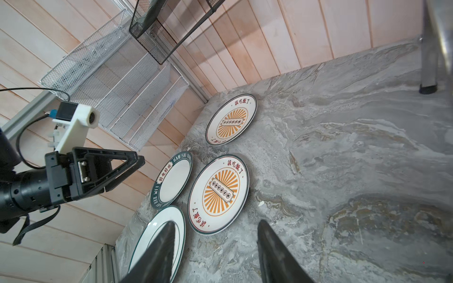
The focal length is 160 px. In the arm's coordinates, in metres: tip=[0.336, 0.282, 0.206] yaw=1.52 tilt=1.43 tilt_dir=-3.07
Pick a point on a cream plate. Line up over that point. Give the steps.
Cream plate: at (219, 192)
Going straight down, the gripper lands: below the picture
Error right in the picture ≈ -0.128 m
Error up in the picture ≈ 0.178 m
Picture right, in the arm's axes = (cos(yaw), sin(yaw)) = (cos(1.52), sin(1.52)) = (0.051, 0.999)
Picture up, in the arm's axes = (-sin(yaw), cos(yaw)) = (-0.999, 0.051)
Move = error right · picture right + error up · picture up = -0.128 · (0.051, 0.999) + 0.178 · (-0.999, 0.051) = (-0.184, -0.119) m
Target = tip + move = (0.336, 0.282) + (-0.184, -0.119) = (0.152, 0.163) m
Distance to move = √((-0.184)² + (-0.119)²) = 0.219 m
Lined up already (within 0.02 m)? 0.219 ≥ 0.02, so no
